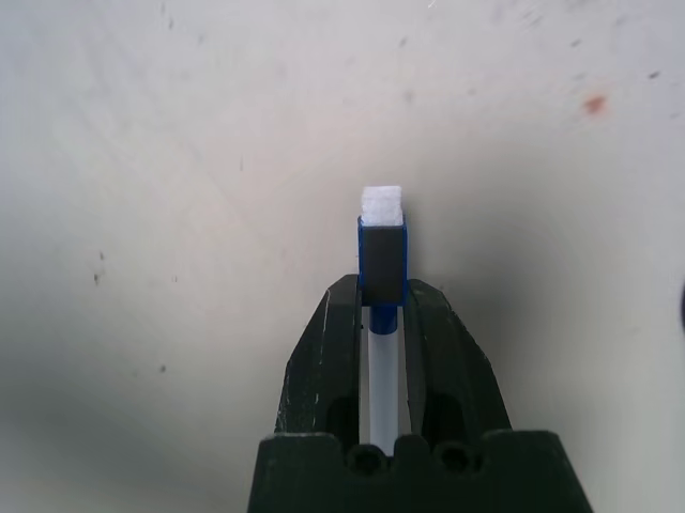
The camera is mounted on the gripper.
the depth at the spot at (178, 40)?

12.0 centimetres

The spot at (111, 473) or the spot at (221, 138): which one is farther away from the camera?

the spot at (111, 473)

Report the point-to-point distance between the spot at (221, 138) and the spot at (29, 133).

5.9 centimetres

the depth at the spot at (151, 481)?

15.4 centimetres

